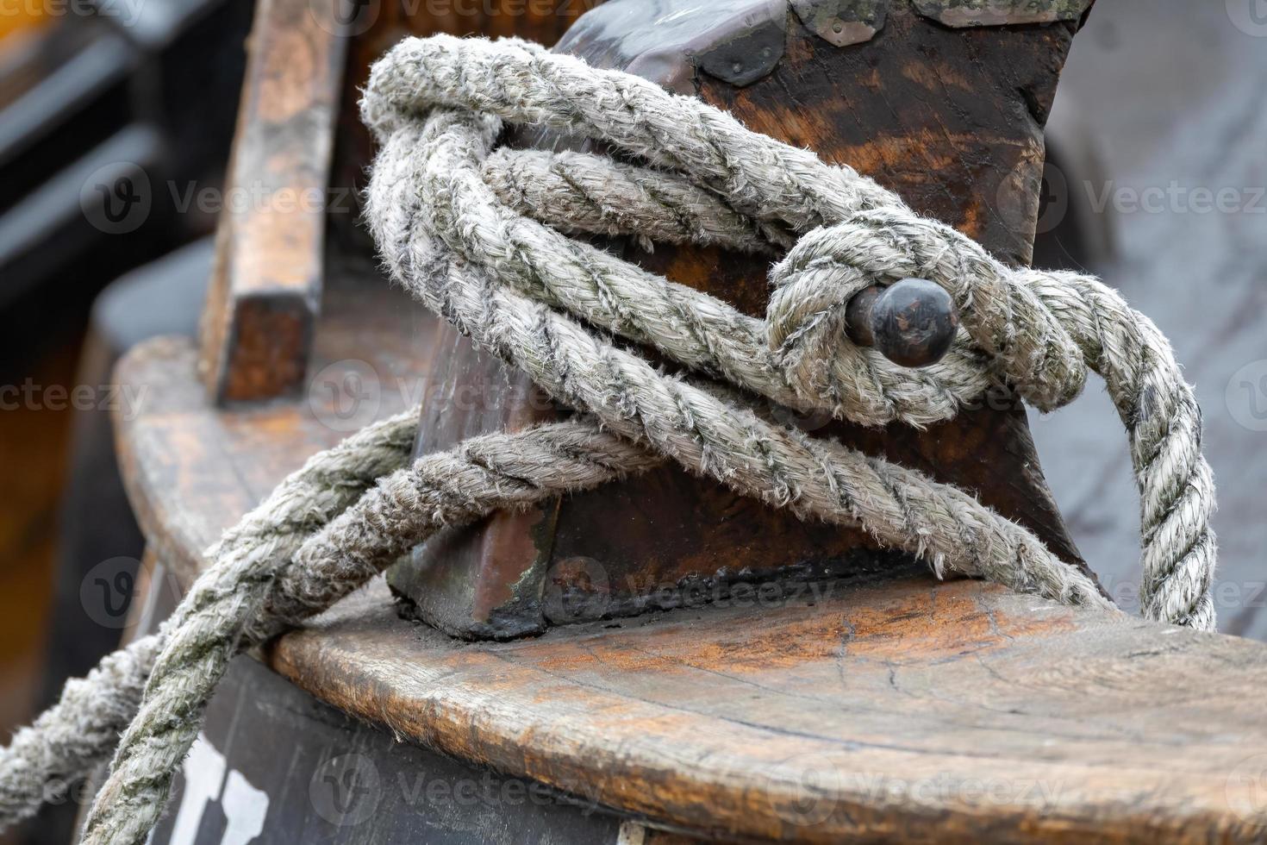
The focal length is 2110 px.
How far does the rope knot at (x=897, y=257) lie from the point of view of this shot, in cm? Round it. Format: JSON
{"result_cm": 105}

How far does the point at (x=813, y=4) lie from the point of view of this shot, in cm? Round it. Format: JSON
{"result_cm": 113}

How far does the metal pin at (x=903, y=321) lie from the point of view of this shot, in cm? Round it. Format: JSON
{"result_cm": 101}

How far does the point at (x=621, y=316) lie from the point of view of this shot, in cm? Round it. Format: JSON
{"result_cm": 110}

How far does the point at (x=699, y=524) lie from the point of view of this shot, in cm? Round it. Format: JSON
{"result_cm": 117}

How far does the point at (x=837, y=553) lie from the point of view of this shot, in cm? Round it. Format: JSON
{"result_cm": 119}

